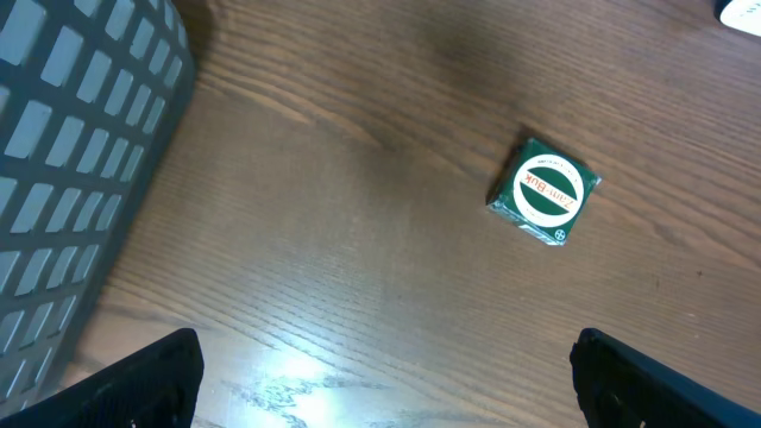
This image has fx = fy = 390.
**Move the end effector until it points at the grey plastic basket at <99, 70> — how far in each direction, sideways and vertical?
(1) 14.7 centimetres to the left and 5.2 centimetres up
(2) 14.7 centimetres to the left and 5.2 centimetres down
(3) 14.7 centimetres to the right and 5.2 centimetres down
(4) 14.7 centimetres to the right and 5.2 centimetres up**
1

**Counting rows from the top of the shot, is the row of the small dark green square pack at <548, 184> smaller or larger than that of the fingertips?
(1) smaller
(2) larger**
1

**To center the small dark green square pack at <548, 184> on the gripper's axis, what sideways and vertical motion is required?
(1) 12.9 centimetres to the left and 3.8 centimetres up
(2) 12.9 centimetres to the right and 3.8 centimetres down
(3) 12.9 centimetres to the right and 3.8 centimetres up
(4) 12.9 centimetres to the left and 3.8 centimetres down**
2

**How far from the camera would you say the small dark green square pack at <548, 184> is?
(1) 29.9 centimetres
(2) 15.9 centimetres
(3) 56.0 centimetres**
1

